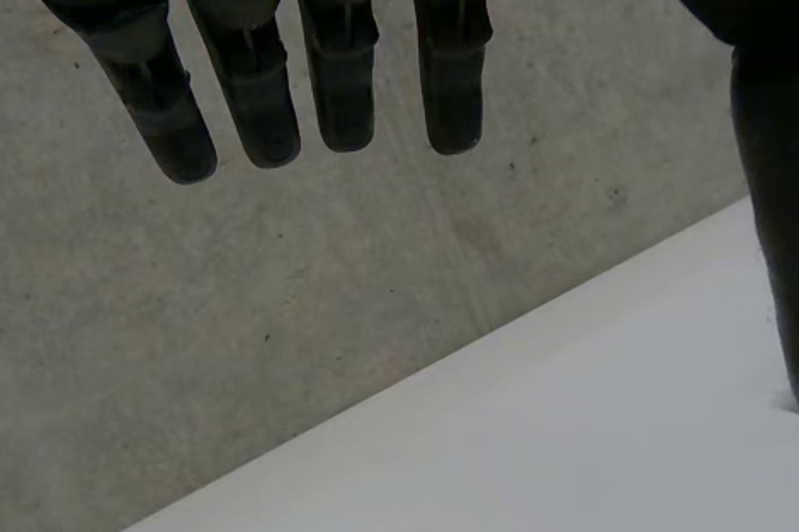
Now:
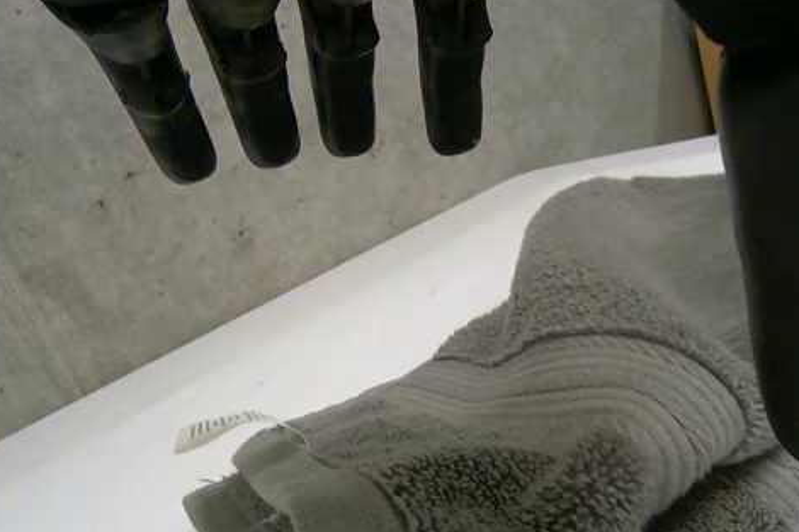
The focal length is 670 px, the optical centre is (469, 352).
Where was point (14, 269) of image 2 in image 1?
[450, 221]
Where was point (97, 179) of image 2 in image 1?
[511, 144]
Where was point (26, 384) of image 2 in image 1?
[452, 318]
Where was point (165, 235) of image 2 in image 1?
[558, 193]
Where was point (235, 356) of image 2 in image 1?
[639, 298]
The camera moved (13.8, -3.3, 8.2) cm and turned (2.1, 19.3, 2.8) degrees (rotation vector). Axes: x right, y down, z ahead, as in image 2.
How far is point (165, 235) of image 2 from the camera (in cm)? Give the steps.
In image 1: (558, 193)
Lens distortion: small
Without the rotation = (558, 193) rotated by (-2.1, -19.3, -2.8) degrees = (323, 218)
Shift in x = 323 - 165 = 158 px
Pixels from centre = 323 - 469 = -146 px
Depth = (focal length * move right - pixels from centre * move ahead) / shift = (670 * 13.8 - (-146) * 8.2) / 158 = (9246 - (-1197.2)) / 158 = 10443.2 / 158 = 66.1 cm
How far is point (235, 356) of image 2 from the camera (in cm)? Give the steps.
In image 1: (639, 298)
Lens distortion: small
Without the rotation = (639, 298) rotated by (-2.1, -19.3, -2.8) degrees = (407, 321)
Shift in x = 407 - 235 = 172 px
Pixels from centre = 407 - 469 = -62 px
Depth = (focal length * move right - pixels from centre * move ahead) / shift = (670 * 13.8 - (-62) * 8.2) / 172 = (9246 - (-508.4)) / 172 = 9754.4 / 172 = 56.7 cm
